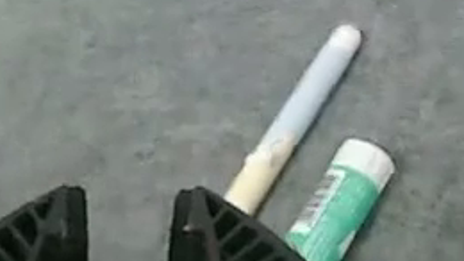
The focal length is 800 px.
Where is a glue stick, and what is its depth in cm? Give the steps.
Pixel: (361, 167)
Endpoints: (316, 189), (365, 219)
Apparent size = sqrt((365 - 316)**2 + (219 - 189)**2) = 57 px
Actual size ~ 1.9 cm
Depth = focal length * actual size / apparent size = 800 * 1.9 / 57 = 26.7 cm
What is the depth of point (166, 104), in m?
0.360
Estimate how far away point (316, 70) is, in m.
0.339
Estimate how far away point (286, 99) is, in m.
0.343
